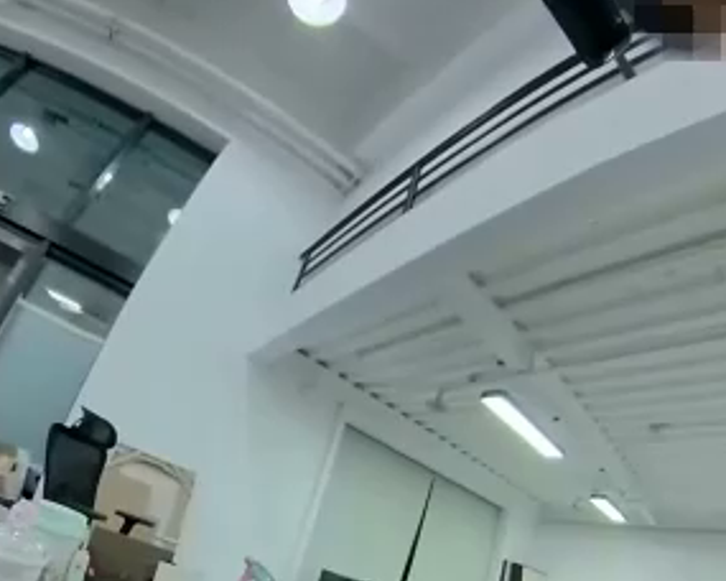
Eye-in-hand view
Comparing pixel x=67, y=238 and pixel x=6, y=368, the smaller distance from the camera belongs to pixel x=6, y=368.
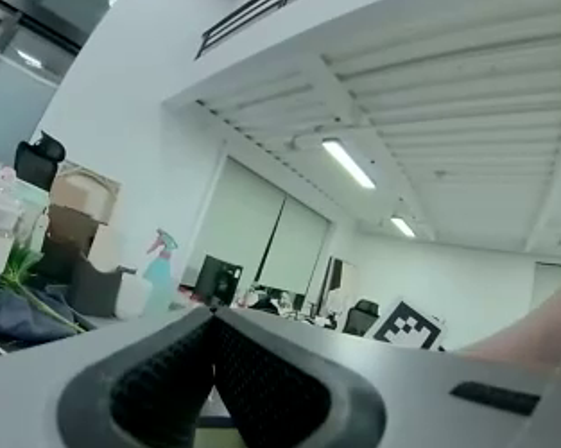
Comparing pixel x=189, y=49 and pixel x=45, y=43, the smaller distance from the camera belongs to pixel x=45, y=43.
